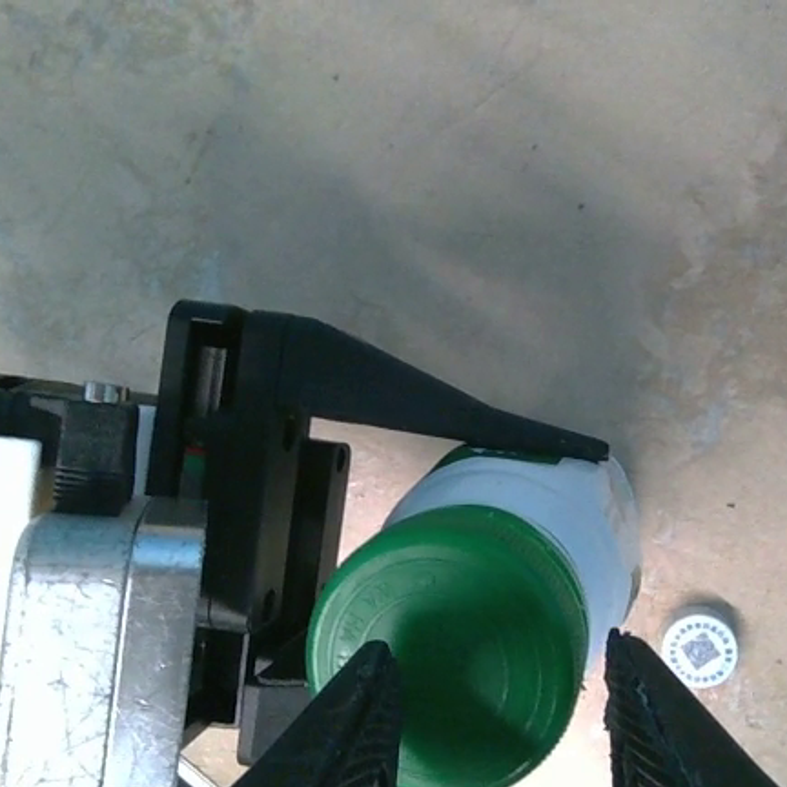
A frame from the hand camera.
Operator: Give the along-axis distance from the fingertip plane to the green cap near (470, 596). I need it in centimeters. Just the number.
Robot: 0.6
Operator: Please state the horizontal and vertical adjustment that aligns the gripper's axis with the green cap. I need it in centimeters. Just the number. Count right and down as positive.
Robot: -0.5, -0.8
